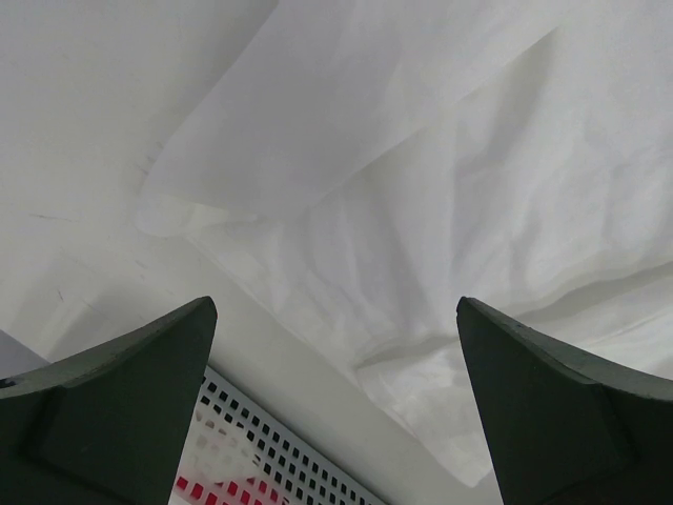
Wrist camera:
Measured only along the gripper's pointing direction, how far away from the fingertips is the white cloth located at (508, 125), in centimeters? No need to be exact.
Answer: It's 7 centimeters.
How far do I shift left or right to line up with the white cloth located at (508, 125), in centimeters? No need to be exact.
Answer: Close to 7 centimeters to the right.
